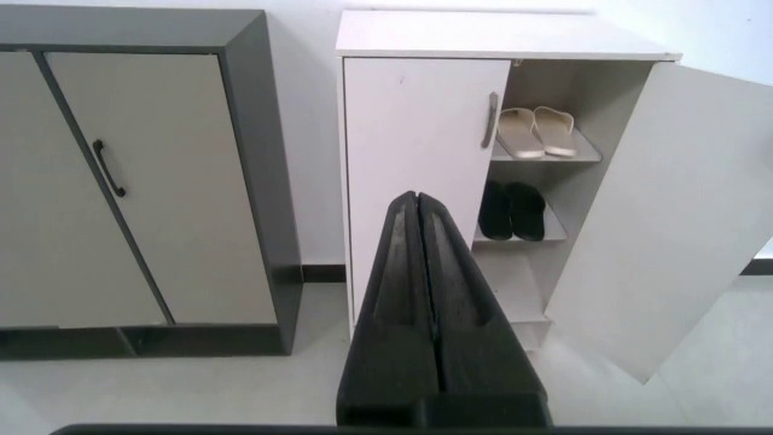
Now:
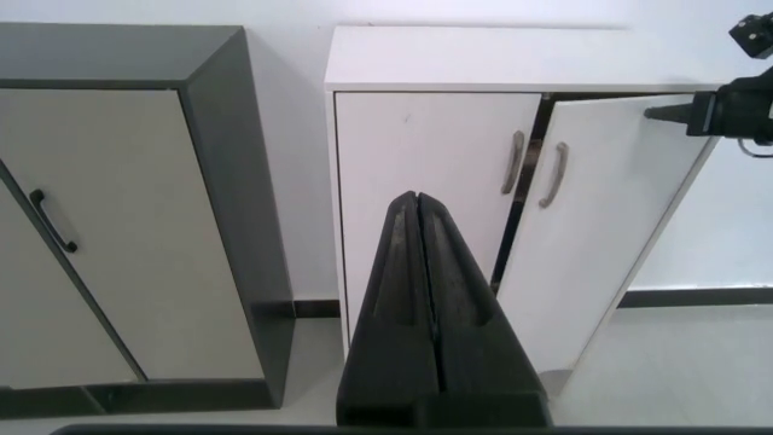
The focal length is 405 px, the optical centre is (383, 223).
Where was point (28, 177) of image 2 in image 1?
[93, 128]
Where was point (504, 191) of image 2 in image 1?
[483, 145]
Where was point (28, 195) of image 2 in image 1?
[90, 143]
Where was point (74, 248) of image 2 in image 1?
[123, 193]
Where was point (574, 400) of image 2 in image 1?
[554, 349]
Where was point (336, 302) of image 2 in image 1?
[342, 267]
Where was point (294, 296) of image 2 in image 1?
[302, 262]
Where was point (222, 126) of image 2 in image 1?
[249, 91]
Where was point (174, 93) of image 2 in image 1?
[214, 57]
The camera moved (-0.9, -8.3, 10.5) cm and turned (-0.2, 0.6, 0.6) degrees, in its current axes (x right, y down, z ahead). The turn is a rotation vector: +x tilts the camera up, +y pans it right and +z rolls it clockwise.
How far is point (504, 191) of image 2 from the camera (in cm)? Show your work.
Match in image 1: (483, 145)
Lens distortion: small
Corrected for the turn = (483, 145) rotated by (0.2, -0.6, -0.6) degrees = (478, 143)
Parallax in y = 143 − 191 = -48 px
Pixels from centre = 143 − 223 = -80 px
Depth = (focal length × move down − pixels from centre × move ahead) ÷ parallax = (405 × (-8.3) − (-80) × 10.5) ÷ (-48) = (-3361.5 − (-840)) ÷ (-48) = -2521.5 ÷ (-48) = 52.5 cm
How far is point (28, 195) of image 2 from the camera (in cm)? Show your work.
Match in image 1: (90, 143)
Lens distortion: small
Corrected for the turn = (90, 143) rotated by (0.2, -0.6, -0.6) degrees = (82, 144)
Parallax in x = 82 − 28 = 54 px
Pixels from centre = 82 − 383 = -301 px
Depth = (focal length × move right − pixels from centre × move ahead) ÷ parallax = (405 × (-0.9) − (-301) × 10.5) ÷ 54 = (-364.5 − (-3160.5)) ÷ 54 = 2796 ÷ 54 = 51.8 cm
